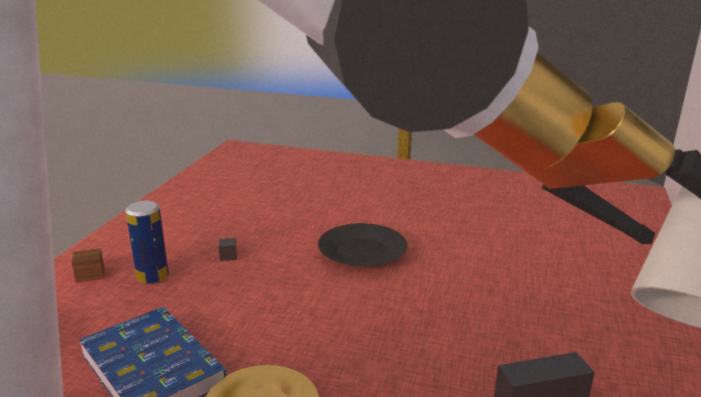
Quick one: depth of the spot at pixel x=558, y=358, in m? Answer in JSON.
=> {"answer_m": 0.798}
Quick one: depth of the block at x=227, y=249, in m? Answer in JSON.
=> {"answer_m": 1.108}
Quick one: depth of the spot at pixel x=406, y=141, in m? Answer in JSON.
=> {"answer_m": 2.078}
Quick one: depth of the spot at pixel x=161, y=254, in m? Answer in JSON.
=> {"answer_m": 1.032}
